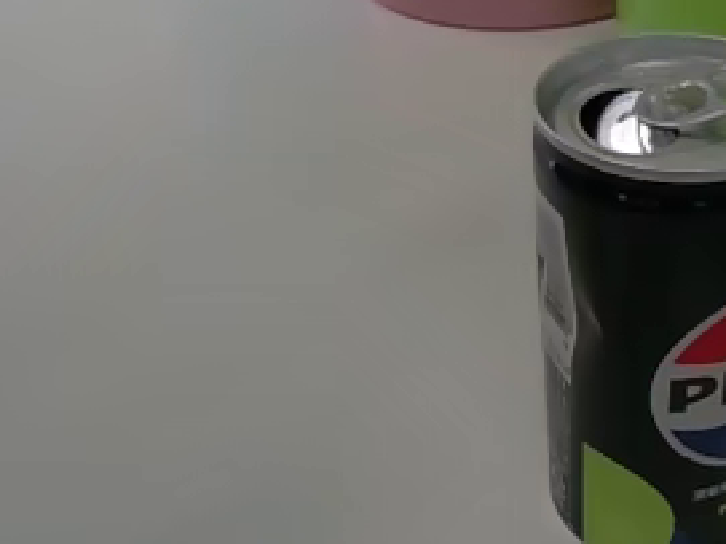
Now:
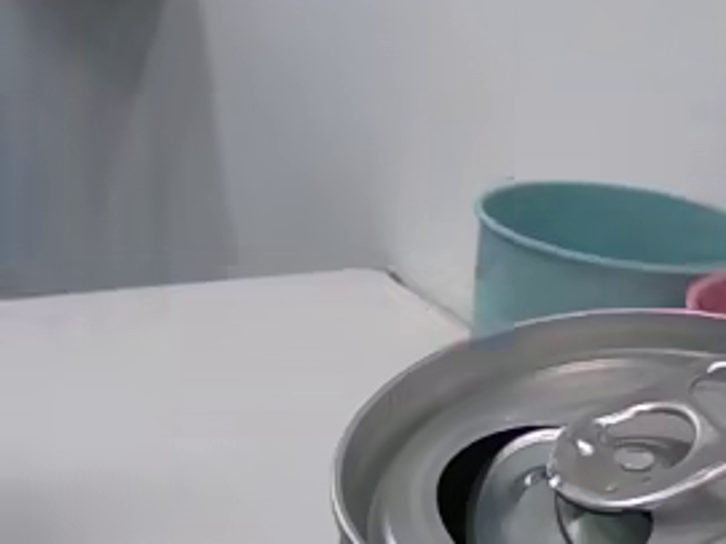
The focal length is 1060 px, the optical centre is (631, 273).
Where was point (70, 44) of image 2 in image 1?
out of view
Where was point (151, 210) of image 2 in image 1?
out of view
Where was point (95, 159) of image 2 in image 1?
out of view
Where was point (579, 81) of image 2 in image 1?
out of view
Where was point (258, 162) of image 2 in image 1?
out of view
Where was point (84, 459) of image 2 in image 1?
out of view
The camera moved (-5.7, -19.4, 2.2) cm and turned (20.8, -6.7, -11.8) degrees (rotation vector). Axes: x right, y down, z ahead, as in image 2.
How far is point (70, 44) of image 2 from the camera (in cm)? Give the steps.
Match in image 1: out of view, so can't triangulate
Depth: about 191.4 cm
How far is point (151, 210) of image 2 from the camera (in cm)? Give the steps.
Match in image 1: out of view, so can't triangulate
Depth: about 166.6 cm
